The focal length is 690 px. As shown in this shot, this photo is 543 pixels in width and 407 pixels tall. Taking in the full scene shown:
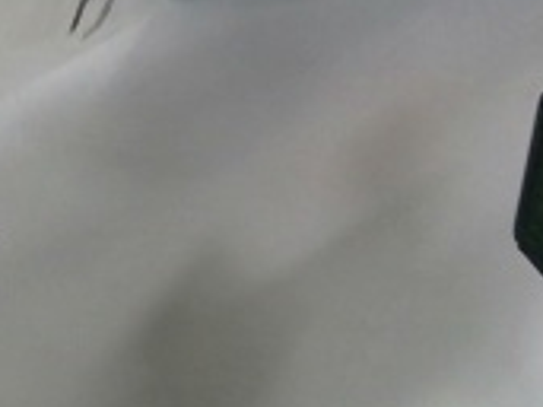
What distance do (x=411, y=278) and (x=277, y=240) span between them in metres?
0.028

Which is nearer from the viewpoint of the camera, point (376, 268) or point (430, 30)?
point (376, 268)

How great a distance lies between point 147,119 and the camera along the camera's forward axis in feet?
0.507

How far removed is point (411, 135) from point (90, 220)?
0.073 m

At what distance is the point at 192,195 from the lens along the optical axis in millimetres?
147

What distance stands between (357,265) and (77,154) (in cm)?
6.5

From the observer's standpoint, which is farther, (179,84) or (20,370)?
(179,84)

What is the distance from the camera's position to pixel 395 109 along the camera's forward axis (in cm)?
16.1

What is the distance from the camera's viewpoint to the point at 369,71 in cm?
16.5

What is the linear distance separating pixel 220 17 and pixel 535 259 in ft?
0.323

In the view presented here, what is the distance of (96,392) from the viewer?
128 millimetres

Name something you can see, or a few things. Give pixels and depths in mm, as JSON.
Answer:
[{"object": "white mat", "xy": [296, 290], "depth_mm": 140}]

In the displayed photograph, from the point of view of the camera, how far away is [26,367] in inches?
5.07

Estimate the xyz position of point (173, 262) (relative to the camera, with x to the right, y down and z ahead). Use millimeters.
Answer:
(-20, 12, 140)

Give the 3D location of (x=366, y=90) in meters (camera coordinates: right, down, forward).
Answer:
(0.022, -0.027, 0.162)

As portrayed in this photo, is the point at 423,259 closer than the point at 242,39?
Yes

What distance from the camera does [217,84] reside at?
6.31 inches

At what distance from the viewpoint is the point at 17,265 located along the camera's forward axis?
5.41 inches
